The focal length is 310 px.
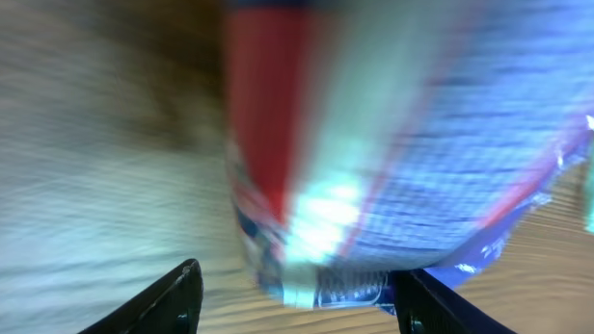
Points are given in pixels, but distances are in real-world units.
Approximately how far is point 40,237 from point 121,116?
0.186 feet

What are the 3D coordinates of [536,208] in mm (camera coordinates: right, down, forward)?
(203, 35, 263)

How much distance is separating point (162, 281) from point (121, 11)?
9.1 cm

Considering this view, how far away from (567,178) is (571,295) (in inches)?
7.33

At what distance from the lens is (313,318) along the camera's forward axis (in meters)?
0.197

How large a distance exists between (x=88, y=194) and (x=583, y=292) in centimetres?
50.8

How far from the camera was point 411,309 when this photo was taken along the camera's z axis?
0.272ft

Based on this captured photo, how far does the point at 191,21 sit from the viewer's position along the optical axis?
0.116 m

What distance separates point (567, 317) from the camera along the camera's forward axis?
375 millimetres

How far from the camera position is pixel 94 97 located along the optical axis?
4.39 inches

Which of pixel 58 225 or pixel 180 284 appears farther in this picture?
pixel 58 225

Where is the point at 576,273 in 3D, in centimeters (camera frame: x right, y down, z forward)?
(30.7, 11.8, 34.2)

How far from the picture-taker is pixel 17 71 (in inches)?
3.97

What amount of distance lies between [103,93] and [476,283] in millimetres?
297

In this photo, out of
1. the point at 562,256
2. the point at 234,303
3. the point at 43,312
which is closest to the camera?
the point at 43,312

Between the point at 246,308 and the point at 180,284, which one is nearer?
the point at 180,284

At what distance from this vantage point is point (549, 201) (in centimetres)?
26.6

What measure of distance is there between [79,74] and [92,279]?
0.282 ft

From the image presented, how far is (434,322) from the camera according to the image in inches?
2.77

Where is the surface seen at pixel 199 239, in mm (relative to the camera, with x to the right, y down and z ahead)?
(-46, 34, 147)

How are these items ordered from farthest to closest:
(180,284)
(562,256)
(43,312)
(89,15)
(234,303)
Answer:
1. (562,256)
2. (234,303)
3. (43,312)
4. (89,15)
5. (180,284)

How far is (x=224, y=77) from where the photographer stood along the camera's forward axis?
12.7 cm

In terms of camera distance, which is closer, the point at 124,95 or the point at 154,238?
the point at 124,95
